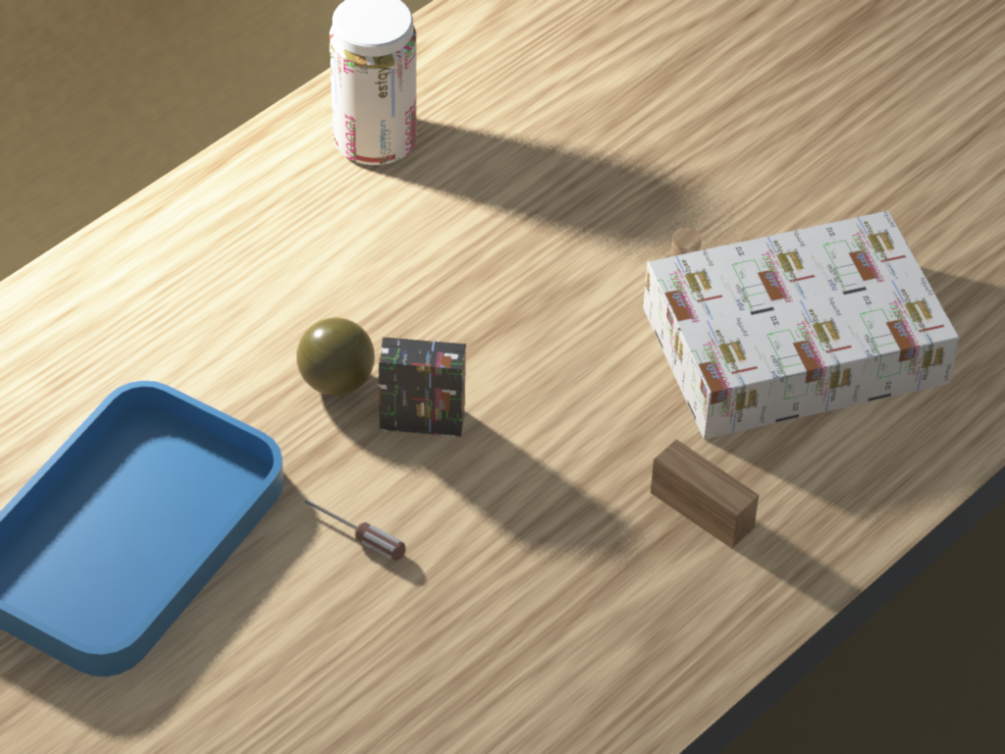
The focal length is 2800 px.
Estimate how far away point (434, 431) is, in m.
2.354
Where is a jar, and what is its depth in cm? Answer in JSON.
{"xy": [374, 80], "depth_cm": 248.2}
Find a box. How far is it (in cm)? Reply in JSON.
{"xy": [421, 386], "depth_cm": 231.2}
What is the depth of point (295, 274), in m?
2.477
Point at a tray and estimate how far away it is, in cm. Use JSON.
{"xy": [130, 524], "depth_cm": 228.5}
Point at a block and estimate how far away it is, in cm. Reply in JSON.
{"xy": [704, 494], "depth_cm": 226.7}
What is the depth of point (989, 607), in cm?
231.2
